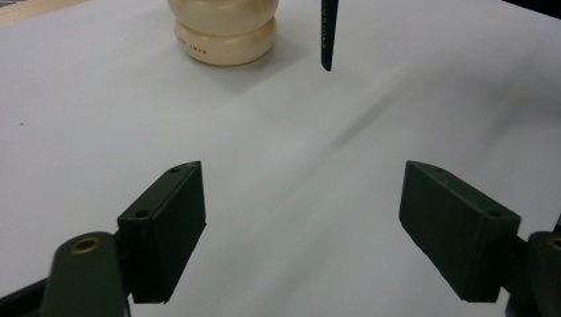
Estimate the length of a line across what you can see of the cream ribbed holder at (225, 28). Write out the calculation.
Physical size ≈ 9.7 cm
Opposite edges: (175, 33), (275, 33)
Size in the image = 275 - 175 = 100 px
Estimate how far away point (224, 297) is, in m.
0.164
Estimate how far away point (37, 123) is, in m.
0.232
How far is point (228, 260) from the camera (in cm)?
17.7
